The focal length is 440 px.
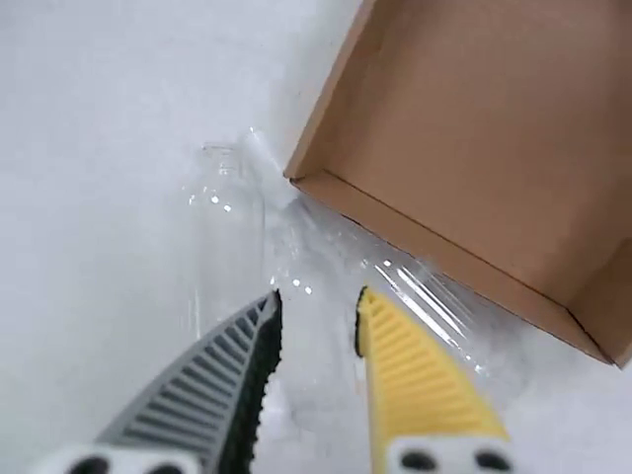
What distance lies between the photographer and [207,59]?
0.767 feet

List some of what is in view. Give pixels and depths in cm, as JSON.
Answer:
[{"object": "box", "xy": [474, 149], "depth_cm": 21.4}, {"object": "bench", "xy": [100, 98], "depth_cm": 25.3}]

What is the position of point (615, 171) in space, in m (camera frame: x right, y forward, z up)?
(0.137, 0.204, 0.031)

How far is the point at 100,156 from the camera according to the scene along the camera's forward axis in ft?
0.854

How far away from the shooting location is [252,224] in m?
0.248

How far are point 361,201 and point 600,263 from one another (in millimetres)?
116

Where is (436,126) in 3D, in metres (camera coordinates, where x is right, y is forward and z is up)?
(0.058, 0.217, 0.054)

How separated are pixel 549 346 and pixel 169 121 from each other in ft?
0.766

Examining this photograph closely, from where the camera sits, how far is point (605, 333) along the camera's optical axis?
0.186 meters

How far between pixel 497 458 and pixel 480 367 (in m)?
0.176

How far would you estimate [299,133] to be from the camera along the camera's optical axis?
23.1 centimetres

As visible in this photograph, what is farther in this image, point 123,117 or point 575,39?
point 123,117

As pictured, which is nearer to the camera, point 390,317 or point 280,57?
point 390,317

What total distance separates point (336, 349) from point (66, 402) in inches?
7.83

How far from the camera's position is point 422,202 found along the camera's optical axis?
0.736 feet

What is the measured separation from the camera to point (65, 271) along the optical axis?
28.4cm

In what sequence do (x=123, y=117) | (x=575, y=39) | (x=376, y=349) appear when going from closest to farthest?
(x=376, y=349) → (x=575, y=39) → (x=123, y=117)

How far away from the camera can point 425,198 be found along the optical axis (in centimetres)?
22.3
